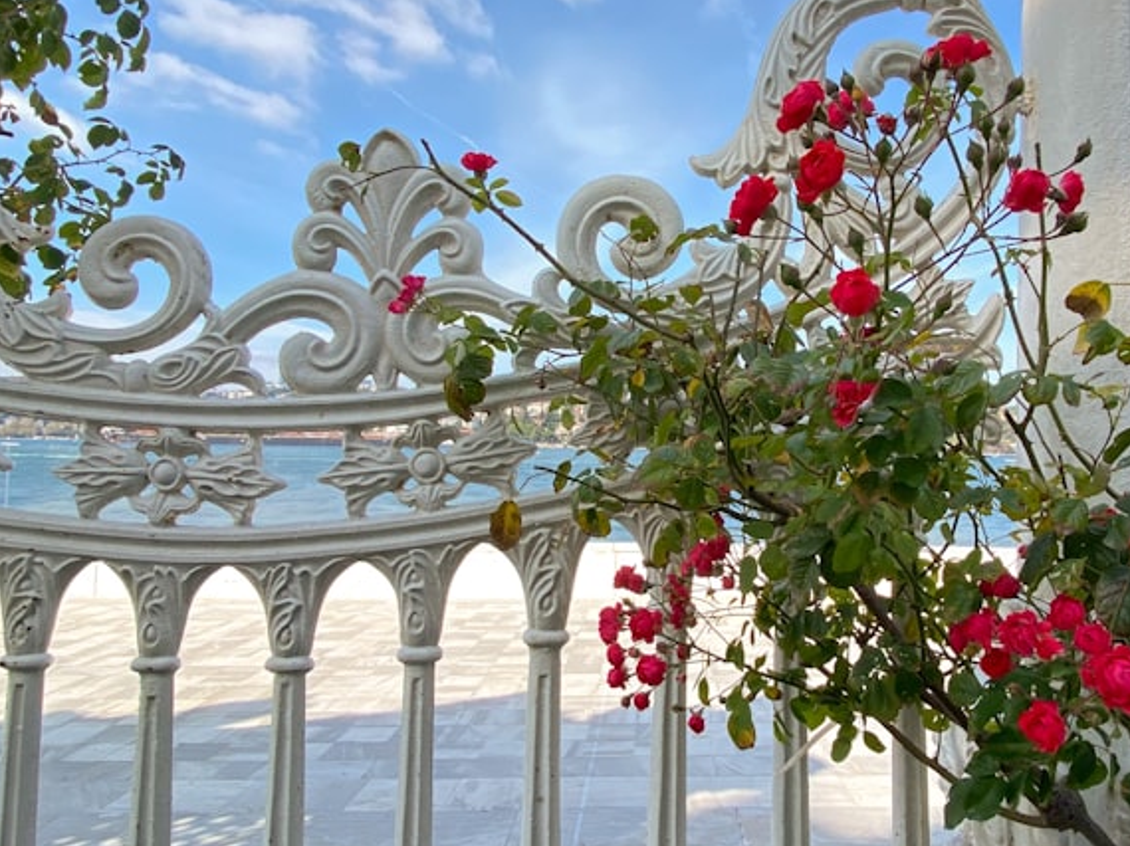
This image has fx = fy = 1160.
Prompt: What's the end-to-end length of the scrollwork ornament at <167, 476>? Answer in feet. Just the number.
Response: 0.8

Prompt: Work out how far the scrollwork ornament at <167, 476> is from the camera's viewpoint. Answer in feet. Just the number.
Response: 4.0

